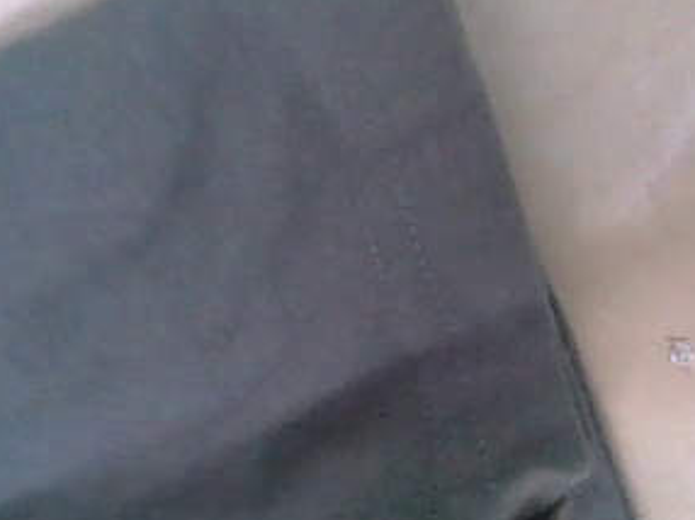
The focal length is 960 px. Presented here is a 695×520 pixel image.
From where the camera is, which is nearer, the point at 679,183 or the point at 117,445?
the point at 679,183

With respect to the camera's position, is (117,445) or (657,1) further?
(117,445)

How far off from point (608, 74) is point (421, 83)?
27 millimetres

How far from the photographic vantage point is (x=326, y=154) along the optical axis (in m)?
0.144

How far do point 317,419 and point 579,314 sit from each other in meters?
0.043

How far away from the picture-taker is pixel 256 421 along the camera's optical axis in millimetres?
151

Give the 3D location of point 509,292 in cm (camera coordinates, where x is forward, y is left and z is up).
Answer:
(13.9, -2.4, -0.5)

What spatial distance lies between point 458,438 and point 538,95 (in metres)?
0.052

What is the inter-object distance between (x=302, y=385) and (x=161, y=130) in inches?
1.77

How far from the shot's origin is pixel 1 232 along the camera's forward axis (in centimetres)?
15.7

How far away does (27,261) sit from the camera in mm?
157

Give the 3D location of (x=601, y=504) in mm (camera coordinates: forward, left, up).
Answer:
(140, -38, -37)

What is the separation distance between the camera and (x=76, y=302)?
0.510 ft

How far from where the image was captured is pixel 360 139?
142 millimetres

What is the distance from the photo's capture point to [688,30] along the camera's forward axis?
0.427 ft

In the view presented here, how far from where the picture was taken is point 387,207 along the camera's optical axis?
0.467 ft

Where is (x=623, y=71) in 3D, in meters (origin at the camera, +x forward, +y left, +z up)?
(0.133, -0.039, 0.027)

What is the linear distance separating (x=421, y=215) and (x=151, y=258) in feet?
0.142

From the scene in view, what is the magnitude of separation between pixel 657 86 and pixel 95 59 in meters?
0.085

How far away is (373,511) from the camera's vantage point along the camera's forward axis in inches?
5.82
